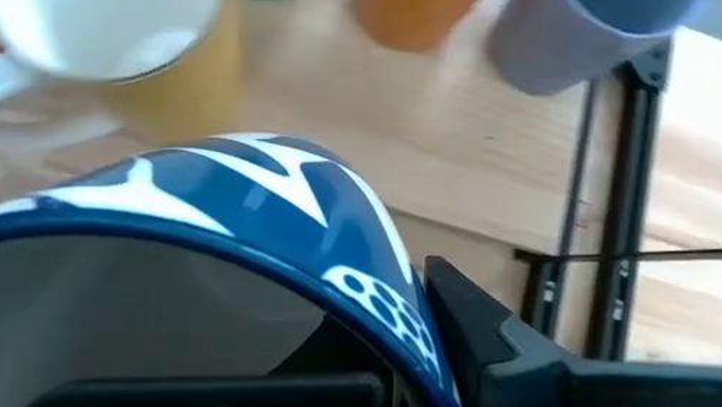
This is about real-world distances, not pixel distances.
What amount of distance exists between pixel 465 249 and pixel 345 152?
0.396ft

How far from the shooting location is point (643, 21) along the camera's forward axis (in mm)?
278

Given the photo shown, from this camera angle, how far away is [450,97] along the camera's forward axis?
1.058 ft

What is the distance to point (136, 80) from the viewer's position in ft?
0.586

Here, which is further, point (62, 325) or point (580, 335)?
point (580, 335)

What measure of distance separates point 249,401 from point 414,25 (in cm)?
27.6

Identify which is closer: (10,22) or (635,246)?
(10,22)

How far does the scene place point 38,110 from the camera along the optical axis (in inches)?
8.51

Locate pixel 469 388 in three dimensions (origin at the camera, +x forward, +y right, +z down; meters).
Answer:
(0.063, 0.015, 0.025)

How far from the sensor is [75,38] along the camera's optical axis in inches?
7.13

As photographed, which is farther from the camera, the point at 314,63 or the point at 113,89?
the point at 314,63

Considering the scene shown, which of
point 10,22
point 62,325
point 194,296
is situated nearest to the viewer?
point 62,325

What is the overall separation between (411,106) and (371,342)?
27.1cm

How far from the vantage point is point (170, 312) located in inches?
5.04

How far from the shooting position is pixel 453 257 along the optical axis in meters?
0.350

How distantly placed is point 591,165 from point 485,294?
0.337m

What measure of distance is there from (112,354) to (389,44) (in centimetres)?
25.9

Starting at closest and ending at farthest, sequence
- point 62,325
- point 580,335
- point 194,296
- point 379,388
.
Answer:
1. point 379,388
2. point 62,325
3. point 194,296
4. point 580,335

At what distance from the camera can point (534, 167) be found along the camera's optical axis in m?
0.323

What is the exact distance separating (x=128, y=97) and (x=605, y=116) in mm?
354

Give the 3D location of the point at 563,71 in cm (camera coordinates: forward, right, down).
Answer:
(28.9, 12.6, -8.2)

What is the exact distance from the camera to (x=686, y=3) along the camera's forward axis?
246mm

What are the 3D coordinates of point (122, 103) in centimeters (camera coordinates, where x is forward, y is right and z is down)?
(19.8, -10.2, -4.3)
